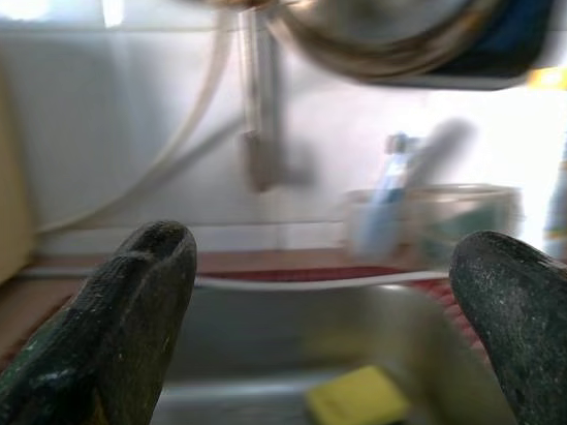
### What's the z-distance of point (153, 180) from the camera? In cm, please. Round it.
53 cm, roughly.

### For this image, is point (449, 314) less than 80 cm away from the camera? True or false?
true

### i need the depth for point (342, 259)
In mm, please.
528 mm, roughly.

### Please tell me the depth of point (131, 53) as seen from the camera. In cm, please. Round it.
About 49 cm from the camera.

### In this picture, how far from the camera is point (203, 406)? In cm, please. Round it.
50 cm or so.

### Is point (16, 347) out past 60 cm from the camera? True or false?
false

